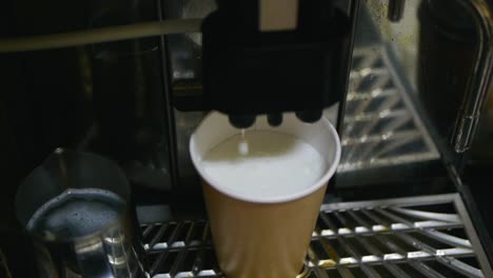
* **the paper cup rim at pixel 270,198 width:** 8.1 centimeters
